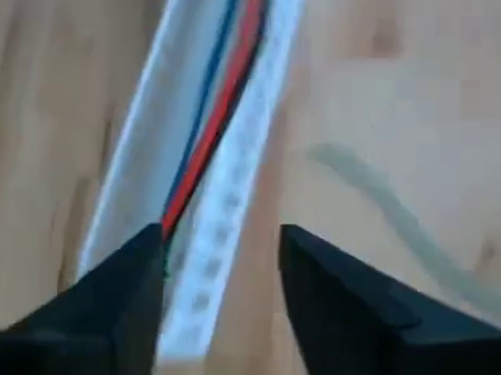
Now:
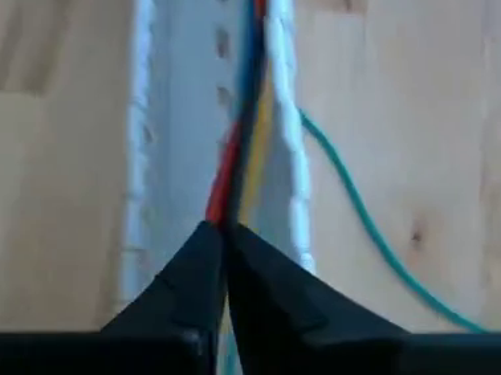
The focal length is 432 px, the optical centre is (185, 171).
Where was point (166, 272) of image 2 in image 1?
on the gripper
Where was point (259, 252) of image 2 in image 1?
on the gripper
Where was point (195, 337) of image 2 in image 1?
on the gripper
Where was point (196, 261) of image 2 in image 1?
on the gripper
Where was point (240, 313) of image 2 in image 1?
on the gripper
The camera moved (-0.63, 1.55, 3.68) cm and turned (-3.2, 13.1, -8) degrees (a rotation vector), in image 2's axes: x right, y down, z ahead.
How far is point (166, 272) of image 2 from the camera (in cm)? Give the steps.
Same point in image 1: it moves with the camera, so can't triangulate
Estimated depth ≈ 7.6 cm
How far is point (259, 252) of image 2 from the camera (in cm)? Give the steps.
Same point in image 1: it moves with the camera, so can't triangulate
Estimated depth ≈ 8.6 cm
